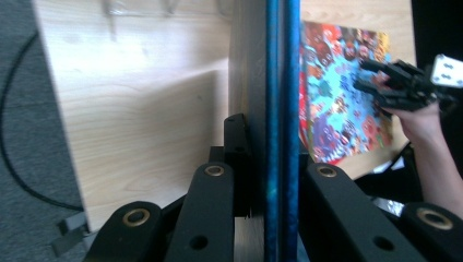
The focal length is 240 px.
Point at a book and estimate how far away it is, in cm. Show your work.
Position in the image: (346, 126)
Endpoints: (345, 27), (345, 156)
Apparent size = 156 − 27 = 129 px
Actual size ≈ 25.9 cm
Depth = focal length × actual size / apparent size = 240 × 25.9 / 129 = 48.2 cm
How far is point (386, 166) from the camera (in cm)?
57.0
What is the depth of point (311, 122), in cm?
42.3
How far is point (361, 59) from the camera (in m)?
0.496
